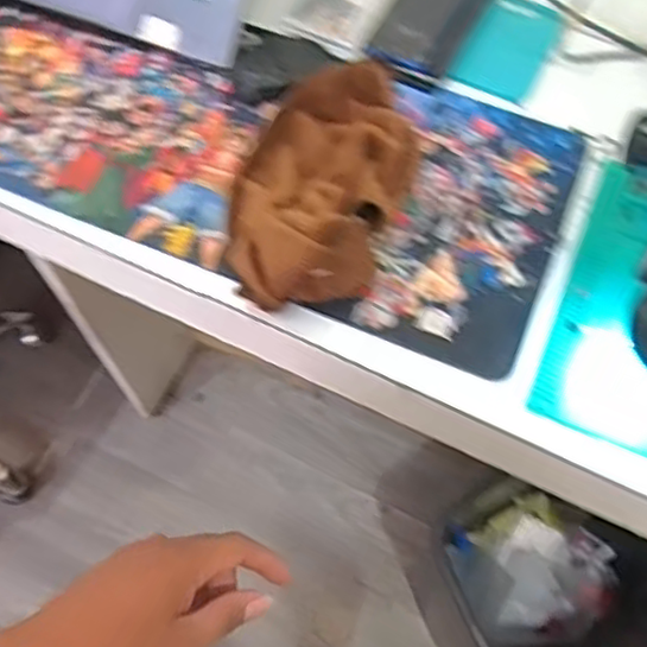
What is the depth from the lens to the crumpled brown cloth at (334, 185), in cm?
70.9
